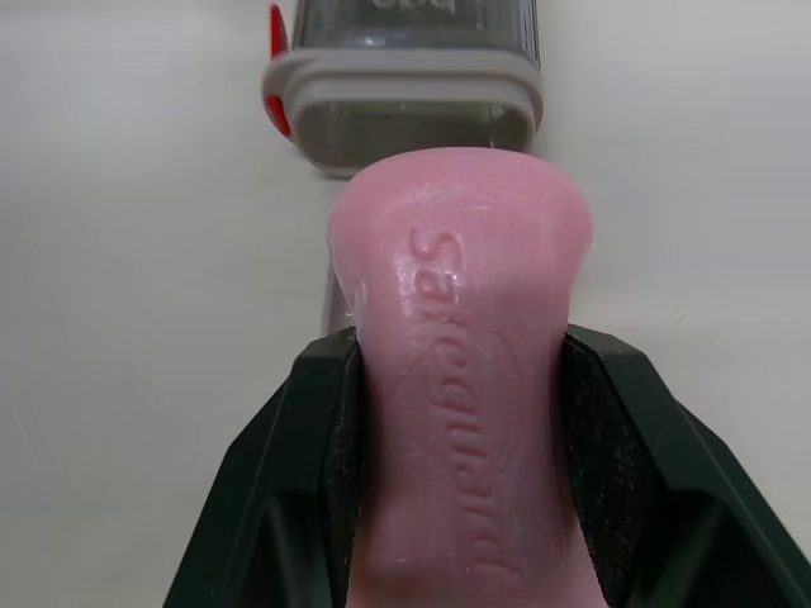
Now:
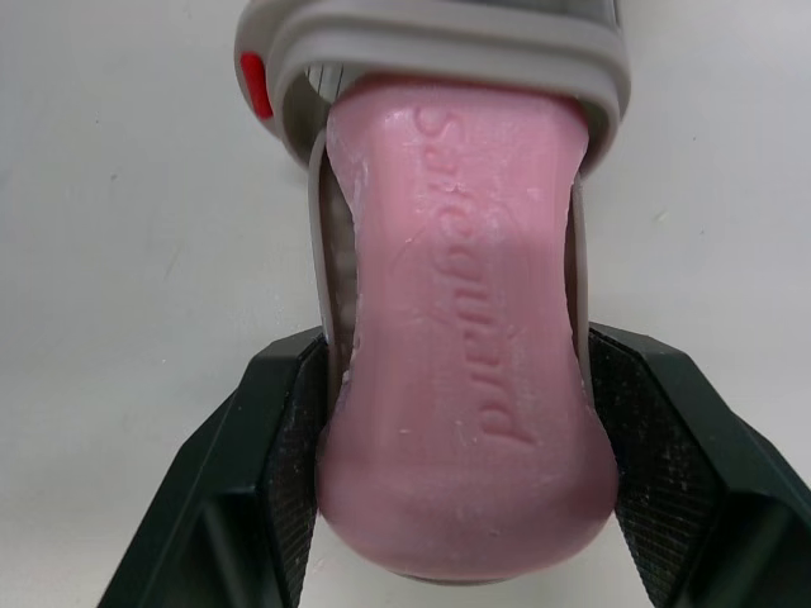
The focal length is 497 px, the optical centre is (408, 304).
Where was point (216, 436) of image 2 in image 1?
on the gripper
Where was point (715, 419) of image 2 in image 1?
on the gripper
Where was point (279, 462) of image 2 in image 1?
on the gripper
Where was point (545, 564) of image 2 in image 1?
out of view
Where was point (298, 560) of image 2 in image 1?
on the gripper
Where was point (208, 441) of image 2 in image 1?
on the gripper
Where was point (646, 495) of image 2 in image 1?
on the gripper
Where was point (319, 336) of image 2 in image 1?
on the gripper
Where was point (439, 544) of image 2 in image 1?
out of view
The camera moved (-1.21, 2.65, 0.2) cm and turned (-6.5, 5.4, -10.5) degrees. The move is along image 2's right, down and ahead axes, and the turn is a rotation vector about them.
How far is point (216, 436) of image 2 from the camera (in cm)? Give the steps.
In image 1: it moves with the camera, so can't triangulate
Estimated depth ≈ 6.3 cm
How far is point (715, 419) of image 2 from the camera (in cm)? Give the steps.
In image 1: it moves with the camera, so can't triangulate
Estimated depth ≈ 6.3 cm
